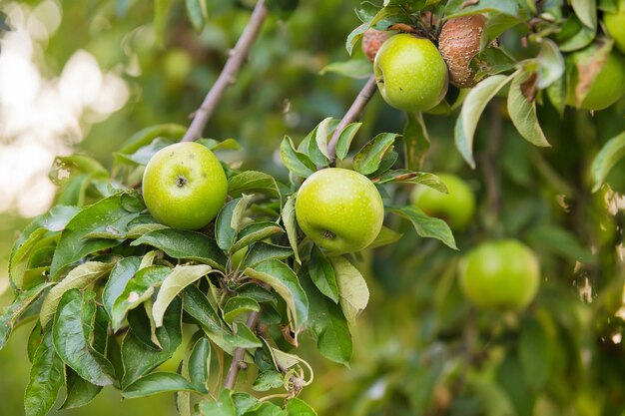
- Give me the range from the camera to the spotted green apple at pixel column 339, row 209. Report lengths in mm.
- Approximately 853 millimetres.
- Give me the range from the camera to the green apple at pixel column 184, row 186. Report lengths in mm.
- Approximately 888 millimetres.
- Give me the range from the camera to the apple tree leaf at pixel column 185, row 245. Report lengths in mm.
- Approximately 876 millimetres.
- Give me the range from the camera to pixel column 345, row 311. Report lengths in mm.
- Approximately 887 millimetres.
